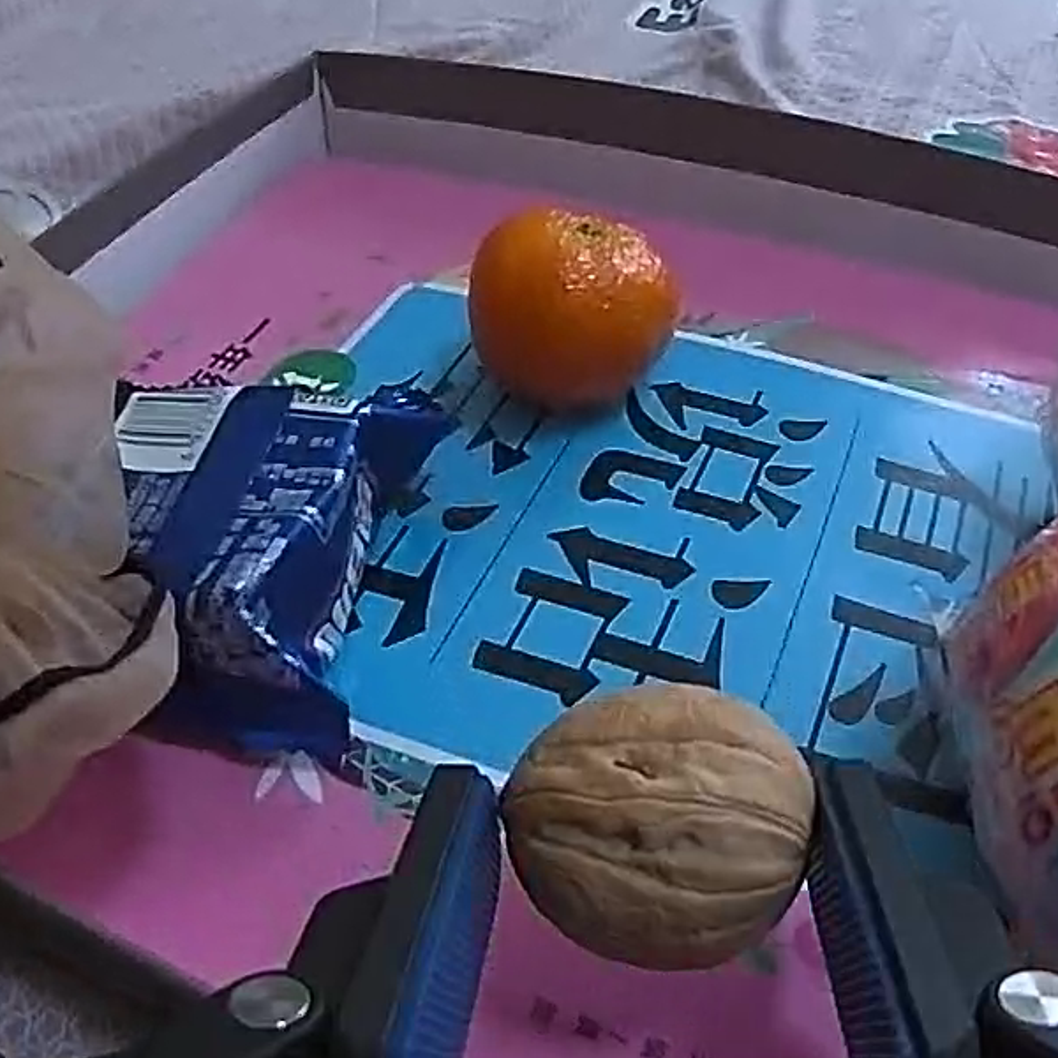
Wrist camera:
Input: In screen terms, is the tangerine up or down from the walnut?
Output: Up.
Input: Hey, can you tell me if the tangerine is wider than 2 cm? Answer yes or no.
Output: Yes.
Input: Imagine the robot picked up the tangerine and placed it at the walnut. Would it have moved the object closer to the camera or farther from the camera?
Output: Closer.
